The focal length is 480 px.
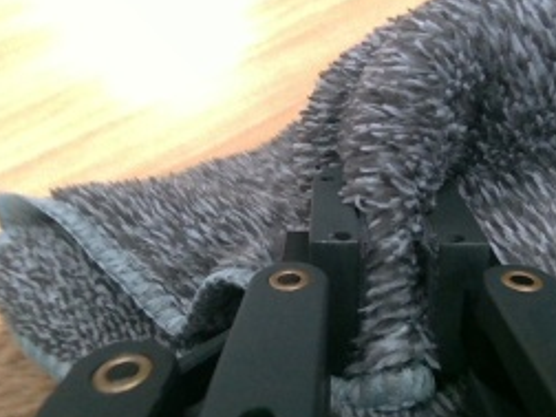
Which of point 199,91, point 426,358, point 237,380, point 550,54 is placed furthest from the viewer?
point 199,91

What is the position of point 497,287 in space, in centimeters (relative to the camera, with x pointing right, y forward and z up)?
(3.4, 7.1, -1.2)

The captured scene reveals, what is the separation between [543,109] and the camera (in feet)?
0.388

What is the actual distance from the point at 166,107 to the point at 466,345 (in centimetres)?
22.0

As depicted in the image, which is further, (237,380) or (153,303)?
(153,303)

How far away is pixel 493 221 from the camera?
11.7 cm

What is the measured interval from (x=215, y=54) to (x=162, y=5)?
54 mm

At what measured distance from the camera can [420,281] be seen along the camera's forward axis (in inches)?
3.50

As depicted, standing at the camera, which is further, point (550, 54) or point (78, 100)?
point (78, 100)

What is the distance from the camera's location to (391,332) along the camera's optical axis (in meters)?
0.086

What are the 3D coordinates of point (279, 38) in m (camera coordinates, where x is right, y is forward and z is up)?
(0.002, 0.289, 0.101)

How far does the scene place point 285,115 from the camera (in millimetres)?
260

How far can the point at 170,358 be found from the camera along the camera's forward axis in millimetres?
66

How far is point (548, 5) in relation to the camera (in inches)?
4.39

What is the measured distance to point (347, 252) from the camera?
85 millimetres

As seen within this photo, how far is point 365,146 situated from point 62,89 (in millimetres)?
225

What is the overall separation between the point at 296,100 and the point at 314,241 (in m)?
0.191

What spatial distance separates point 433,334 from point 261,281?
34 mm

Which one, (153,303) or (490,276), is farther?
(153,303)

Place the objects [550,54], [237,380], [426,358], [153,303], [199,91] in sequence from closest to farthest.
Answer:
[237,380] → [426,358] → [550,54] → [153,303] → [199,91]

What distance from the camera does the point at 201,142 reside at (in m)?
0.253

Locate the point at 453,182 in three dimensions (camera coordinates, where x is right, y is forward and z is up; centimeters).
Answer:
(4.3, 11.3, 0.7)

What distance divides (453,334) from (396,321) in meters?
0.011
